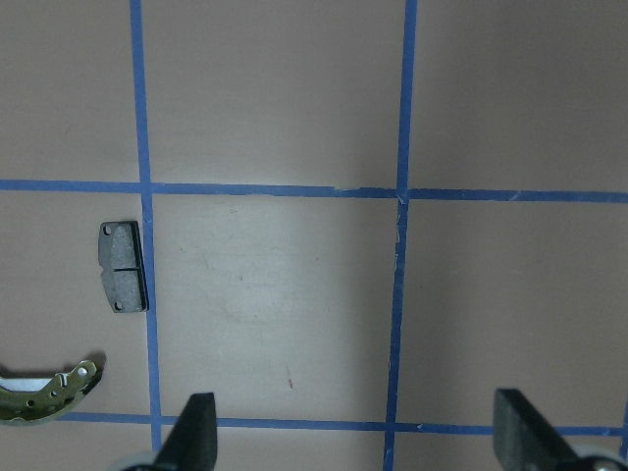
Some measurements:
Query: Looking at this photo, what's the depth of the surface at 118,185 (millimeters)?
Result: approx. 428 mm
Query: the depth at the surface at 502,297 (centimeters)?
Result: approx. 44.0 cm
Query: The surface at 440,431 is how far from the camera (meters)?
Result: approx. 0.466 m
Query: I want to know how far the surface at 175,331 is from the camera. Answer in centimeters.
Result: approx. 45.3 cm
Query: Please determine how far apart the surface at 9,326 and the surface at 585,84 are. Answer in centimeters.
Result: approx. 59.4 cm
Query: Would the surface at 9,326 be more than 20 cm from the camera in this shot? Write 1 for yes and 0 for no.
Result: 1
